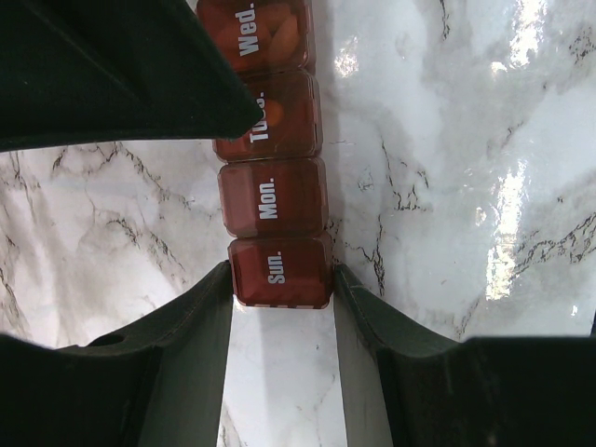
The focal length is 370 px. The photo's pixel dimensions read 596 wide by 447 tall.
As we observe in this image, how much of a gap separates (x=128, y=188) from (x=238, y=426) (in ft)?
0.447

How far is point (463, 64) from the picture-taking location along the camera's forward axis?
12.6 centimetres

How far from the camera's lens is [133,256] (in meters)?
0.186

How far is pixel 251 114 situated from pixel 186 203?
71mm

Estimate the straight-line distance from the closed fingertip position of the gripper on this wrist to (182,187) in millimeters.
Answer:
64

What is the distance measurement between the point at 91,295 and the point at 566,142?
23.0 centimetres

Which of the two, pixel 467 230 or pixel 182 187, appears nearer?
pixel 467 230

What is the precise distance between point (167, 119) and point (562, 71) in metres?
0.126

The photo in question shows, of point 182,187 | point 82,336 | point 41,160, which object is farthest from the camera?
point 82,336

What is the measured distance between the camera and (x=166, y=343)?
0.074 m

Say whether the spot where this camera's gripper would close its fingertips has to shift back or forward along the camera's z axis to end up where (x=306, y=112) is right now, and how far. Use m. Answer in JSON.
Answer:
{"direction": "back", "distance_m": 0.027}

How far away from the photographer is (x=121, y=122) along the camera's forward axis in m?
0.094

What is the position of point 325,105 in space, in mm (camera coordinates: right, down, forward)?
(10, -48, 142)

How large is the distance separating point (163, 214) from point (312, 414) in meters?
0.121

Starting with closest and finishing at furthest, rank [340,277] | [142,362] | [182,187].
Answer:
[142,362] < [340,277] < [182,187]

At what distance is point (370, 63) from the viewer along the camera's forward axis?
5.27 inches

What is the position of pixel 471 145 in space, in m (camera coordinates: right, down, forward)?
(0.062, -0.030, 0.131)

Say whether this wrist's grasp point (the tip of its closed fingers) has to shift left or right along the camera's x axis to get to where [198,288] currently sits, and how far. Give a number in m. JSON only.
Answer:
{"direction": "left", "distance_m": 0.026}

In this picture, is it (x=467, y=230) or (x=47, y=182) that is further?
(x=47, y=182)

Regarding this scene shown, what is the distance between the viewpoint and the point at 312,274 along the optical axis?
0.439ft

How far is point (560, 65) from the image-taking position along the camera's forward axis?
0.118 metres

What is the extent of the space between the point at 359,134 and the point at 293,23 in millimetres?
46

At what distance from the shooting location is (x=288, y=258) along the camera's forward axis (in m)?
0.135

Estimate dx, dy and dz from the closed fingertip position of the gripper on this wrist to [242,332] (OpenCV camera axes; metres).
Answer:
(-0.022, 0.032, 0.029)

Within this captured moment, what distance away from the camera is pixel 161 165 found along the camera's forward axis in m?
0.169

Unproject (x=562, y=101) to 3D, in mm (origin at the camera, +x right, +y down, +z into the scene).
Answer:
(87, -42, 120)
